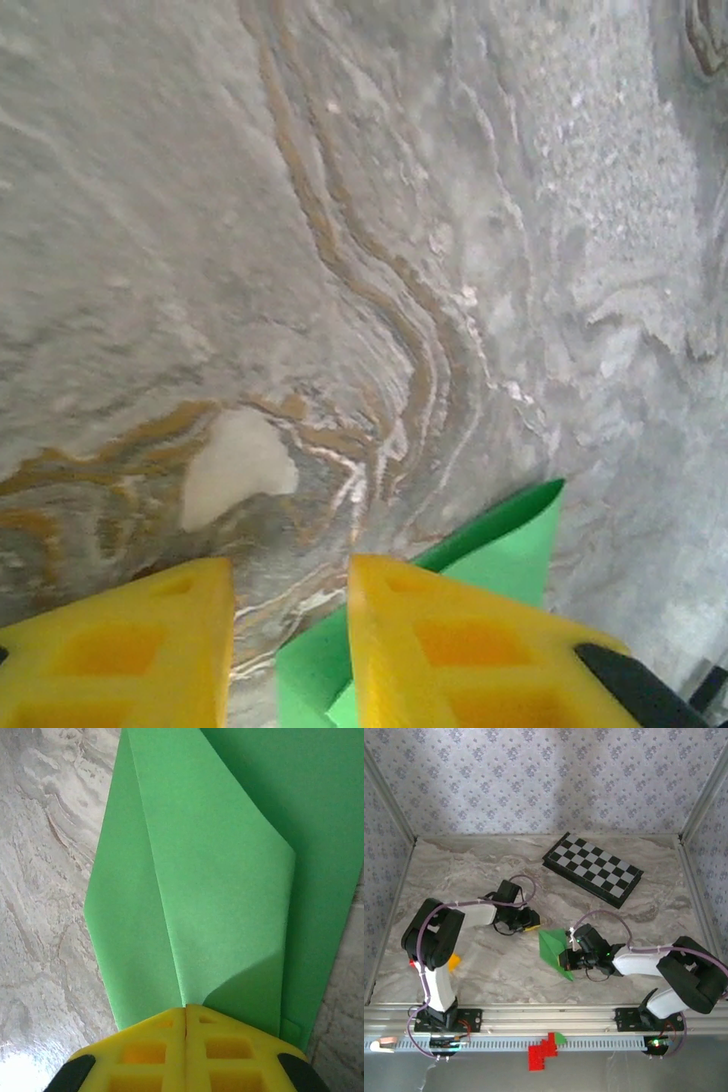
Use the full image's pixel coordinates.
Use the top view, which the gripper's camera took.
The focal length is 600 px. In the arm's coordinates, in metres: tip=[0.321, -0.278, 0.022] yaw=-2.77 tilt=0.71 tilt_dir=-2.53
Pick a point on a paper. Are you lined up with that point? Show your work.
Paper: at (498, 554)
Where the gripper would land if lowered vertically: (259, 568)
Error right in the picture ≈ 0.069 m
Error up in the picture ≈ -0.026 m (as if seen from straight overhead; perspective puts the point's pixel above the landing spot)
Picture right, in the arm's axes = (cos(yaw), sin(yaw)) = (cos(-2.77), sin(-2.77)) = (-0.932, -0.363)
Picture up, in the arm's axes = (-sin(yaw), cos(yaw)) = (0.363, -0.932)
Move = error right × picture right + error up × picture up = 0.069 × (-0.932, -0.363) + (-0.026) × (0.363, -0.932) = (-0.074, -0.001) m
Goal = tip + move = (0.321, -0.278) + (-0.074, -0.001) = (0.247, -0.279) m
Distance to move = √((-0.074)² + (-0.001)²) = 0.074 m
Lined up (within 0.02 m)? 0.074 ≥ 0.02, so no
